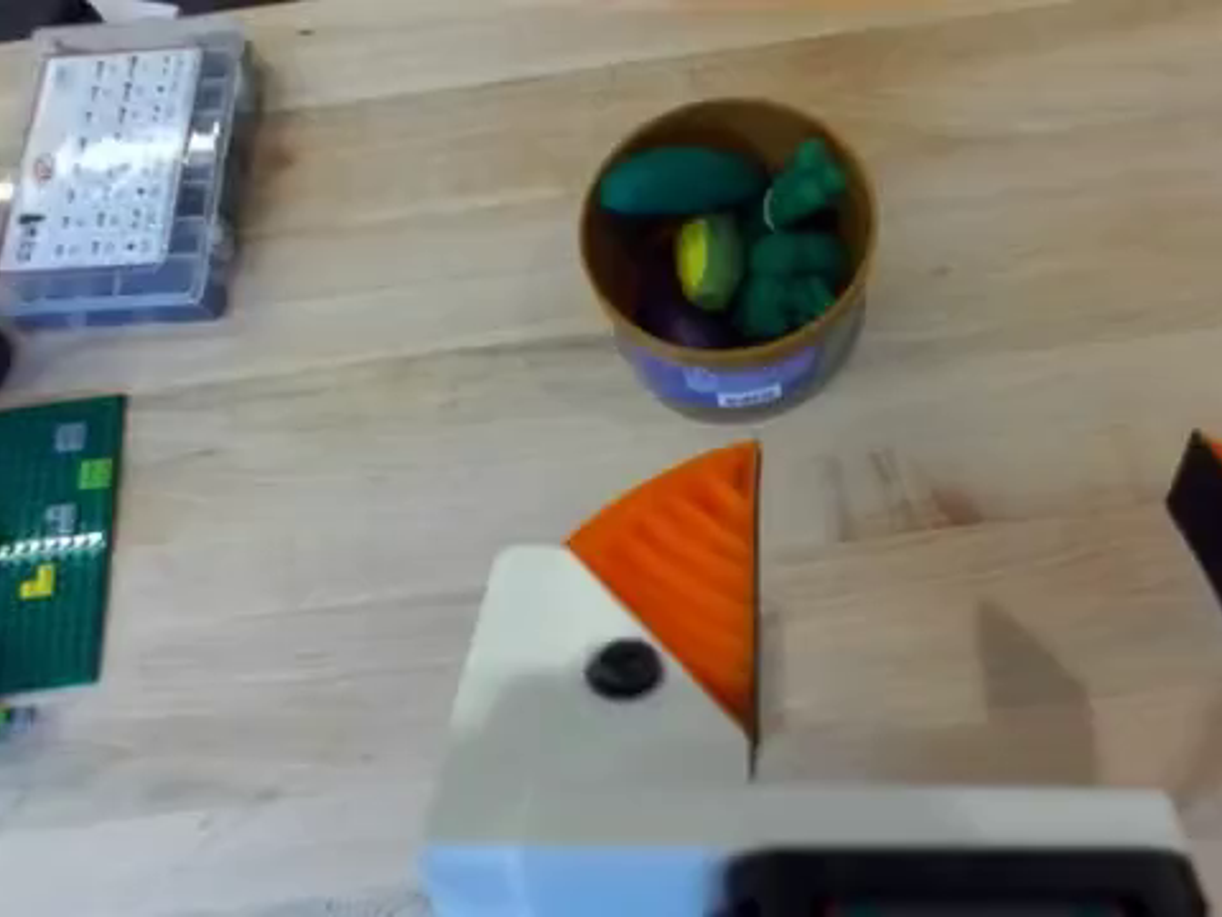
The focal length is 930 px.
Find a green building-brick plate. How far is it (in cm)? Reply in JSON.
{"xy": [29, 533], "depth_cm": 43.9}
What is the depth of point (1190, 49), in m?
0.456
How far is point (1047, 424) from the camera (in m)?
0.424
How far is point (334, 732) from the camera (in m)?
0.419
